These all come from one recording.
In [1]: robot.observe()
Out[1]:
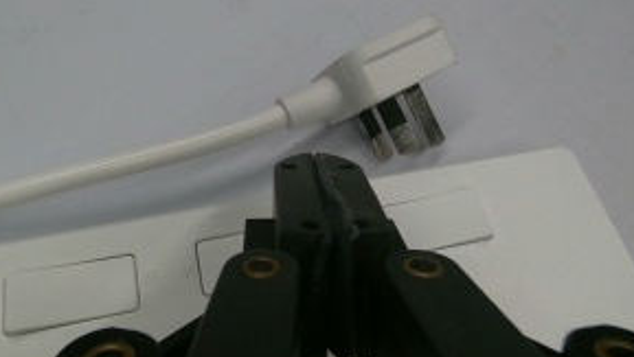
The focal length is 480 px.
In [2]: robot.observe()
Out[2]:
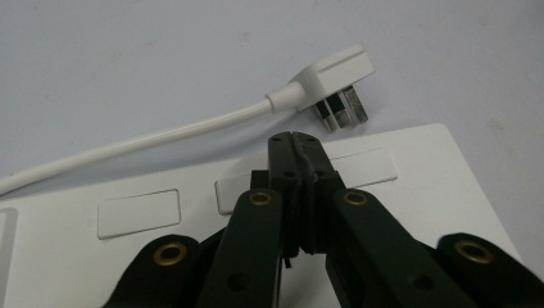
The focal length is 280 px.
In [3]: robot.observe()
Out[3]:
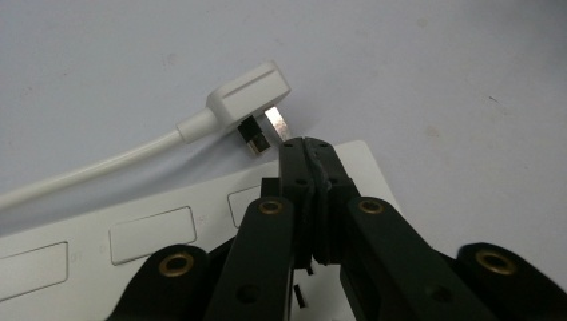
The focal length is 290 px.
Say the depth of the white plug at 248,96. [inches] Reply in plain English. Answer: About 4.8 inches from the camera.
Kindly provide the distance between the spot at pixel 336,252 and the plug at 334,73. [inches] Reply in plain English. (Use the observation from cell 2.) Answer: 3.2 inches or so.
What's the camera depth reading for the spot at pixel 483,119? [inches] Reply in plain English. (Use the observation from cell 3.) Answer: I'd estimate 6.4 inches.
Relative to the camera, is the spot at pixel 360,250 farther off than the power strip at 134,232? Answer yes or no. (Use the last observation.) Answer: No
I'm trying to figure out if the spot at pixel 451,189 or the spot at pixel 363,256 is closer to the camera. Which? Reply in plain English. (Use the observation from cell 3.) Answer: That's the spot at pixel 363,256.
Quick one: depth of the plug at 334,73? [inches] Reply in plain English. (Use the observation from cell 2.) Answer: It's about 4.9 inches away.
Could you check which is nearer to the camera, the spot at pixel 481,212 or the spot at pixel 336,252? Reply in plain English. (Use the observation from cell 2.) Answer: The spot at pixel 336,252, by the look of it.
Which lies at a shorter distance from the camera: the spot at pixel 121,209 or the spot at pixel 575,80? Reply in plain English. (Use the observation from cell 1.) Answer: The spot at pixel 121,209 is closer to the camera.
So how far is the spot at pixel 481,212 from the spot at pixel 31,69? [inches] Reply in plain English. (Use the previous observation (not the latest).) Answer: Approximately 9.4 inches.
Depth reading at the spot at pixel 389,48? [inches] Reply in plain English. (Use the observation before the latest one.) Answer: Its depth is about 7.0 inches.
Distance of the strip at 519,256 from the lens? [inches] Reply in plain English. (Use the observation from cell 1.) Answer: Roughly 4.7 inches from the viewpoint.
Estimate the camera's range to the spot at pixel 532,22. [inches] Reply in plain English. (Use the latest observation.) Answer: 7.9 inches, roughly.
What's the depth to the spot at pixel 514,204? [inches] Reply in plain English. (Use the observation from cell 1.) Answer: Around 5.0 inches.
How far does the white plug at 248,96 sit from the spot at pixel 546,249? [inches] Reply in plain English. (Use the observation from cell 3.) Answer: Roughly 6.0 inches in a straight line.
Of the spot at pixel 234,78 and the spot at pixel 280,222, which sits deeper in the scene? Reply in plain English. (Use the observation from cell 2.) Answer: It would be the spot at pixel 234,78.
